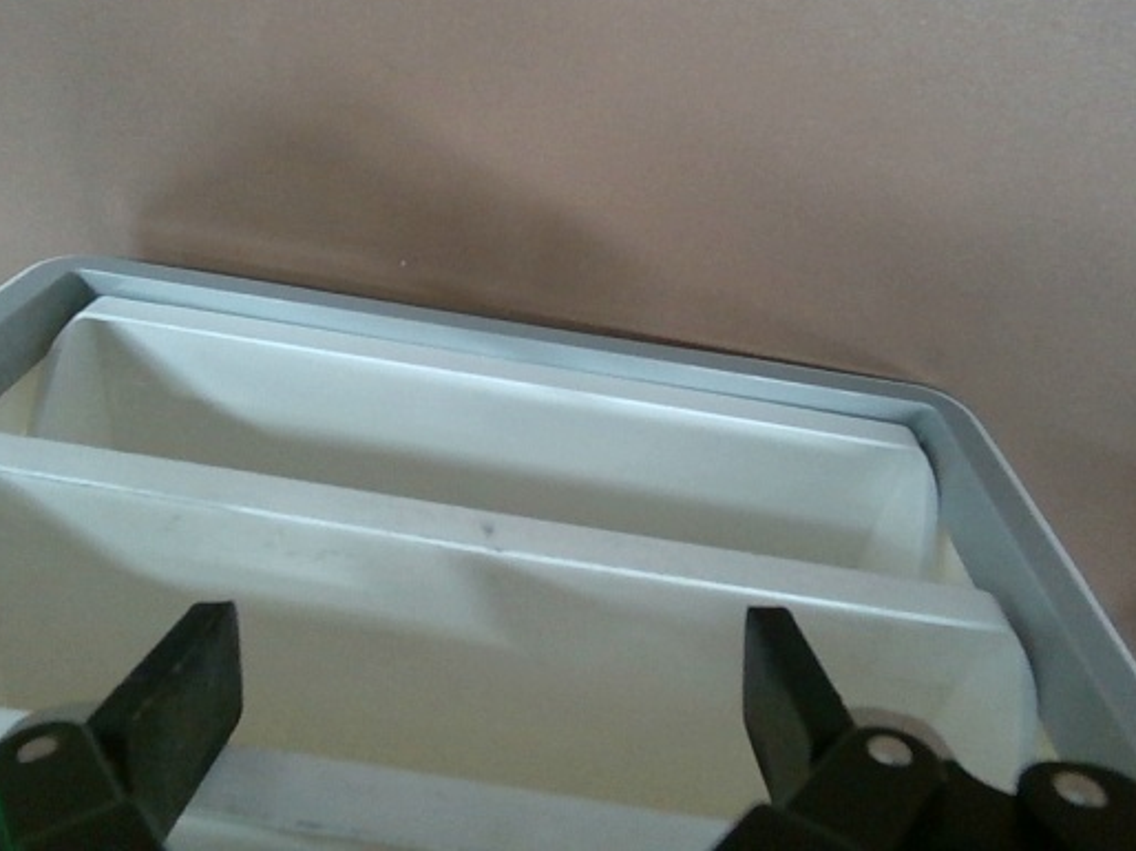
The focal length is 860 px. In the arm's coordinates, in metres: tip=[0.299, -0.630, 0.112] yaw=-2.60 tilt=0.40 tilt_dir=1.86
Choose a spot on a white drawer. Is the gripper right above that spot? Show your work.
White drawer: at (474, 553)
Going straight down, the gripper lands at: (492, 653)
Error right in the picture ≈ -0.008 m
Error up in the picture ≈ 0.000 m
Picture right, in the arm's axes = (cos(yaw), sin(yaw)) = (cos(-2.60), sin(-2.60)) = (-0.857, -0.516)
Picture up, in the arm's axes = (-sin(yaw), cos(yaw)) = (0.516, -0.857)
Move = error right × picture right + error up × picture up = -0.008 × (-0.857, -0.516) + 0.000 × (0.516, -0.857) = (0.007, 0.004) m
New position = tip + move = (0.299, -0.630) + (0.007, 0.004) = (0.306, -0.626) m
Length of the move = √(0.007² + 0.004²) = 0.008 m
Lined up (within 0.02 m)? 0.008 < 0.02, so yes
